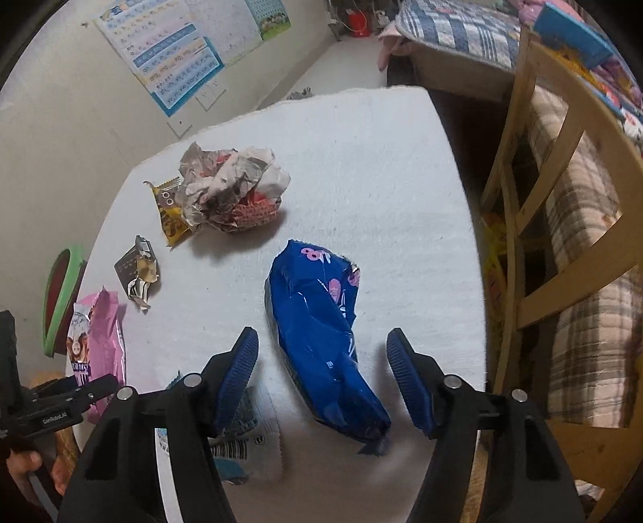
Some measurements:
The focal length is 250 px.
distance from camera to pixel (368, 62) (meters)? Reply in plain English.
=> 1.171 m, roughly.
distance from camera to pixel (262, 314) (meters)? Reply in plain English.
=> 0.162 m, roughly.
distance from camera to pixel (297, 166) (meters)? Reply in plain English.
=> 0.209 m, roughly.
